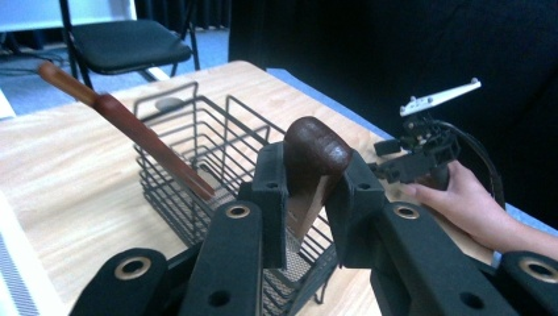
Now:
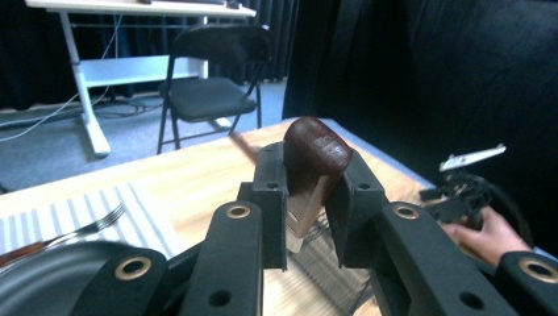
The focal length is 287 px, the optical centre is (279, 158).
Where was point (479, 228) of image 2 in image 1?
[445, 186]
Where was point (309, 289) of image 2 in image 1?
hidden
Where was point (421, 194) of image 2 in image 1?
[377, 147]
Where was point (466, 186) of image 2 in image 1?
[431, 136]
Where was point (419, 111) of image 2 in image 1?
[375, 53]
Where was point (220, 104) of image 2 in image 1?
[146, 51]
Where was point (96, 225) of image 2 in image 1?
out of view
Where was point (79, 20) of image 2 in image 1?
out of view
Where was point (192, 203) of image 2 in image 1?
[63, 184]
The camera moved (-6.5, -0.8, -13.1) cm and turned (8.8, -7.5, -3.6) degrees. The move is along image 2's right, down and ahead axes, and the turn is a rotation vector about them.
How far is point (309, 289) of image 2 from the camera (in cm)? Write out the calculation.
Same point in image 1: hidden, so can't triangulate
Estimated depth ~ 38.7 cm
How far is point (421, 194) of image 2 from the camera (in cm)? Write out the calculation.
Same point in image 1: (377, 147)
Lens distortion: small
Corrected for the turn = (377, 147) rotated by (-8.8, 7.5, 3.6) degrees = (421, 200)
Disparity in y = 200 - 194 = 6 px, too small to triangulate
Estimated depth ~ 57.5 cm
